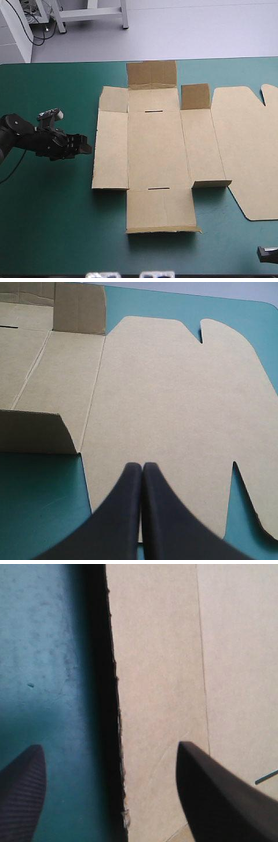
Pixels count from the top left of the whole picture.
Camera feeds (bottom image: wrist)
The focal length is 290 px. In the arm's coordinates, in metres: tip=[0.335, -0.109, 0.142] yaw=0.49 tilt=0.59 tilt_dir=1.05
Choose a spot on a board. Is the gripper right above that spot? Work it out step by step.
Board: pixel (168, 680)
Going straight down, the gripper lands at: (55, 733)
Error right in the image ≈ 0.082 m
Error up in the image ≈ 0.031 m
Image right, in the arm's axes = (cos(yaw), sin(yaw)) = (cos(0.49), sin(0.49)) = (0.882, 0.471)
Image up, in the arm's axes = (-sin(yaw), cos(yaw)) = (-0.471, 0.882)
Move = error right × image right + error up × image up = 0.082 × (0.882, 0.471) + 0.031 × (-0.471, 0.882) = (0.058, 0.066) m
New position = tip + move = (0.335, -0.109) + (0.058, 0.066) = (0.393, -0.043) m
Length of the move = √(0.058² + 0.066²) = 0.088 m
Lined up (within 0.02 m)? 0.088 ≥ 0.02, so no
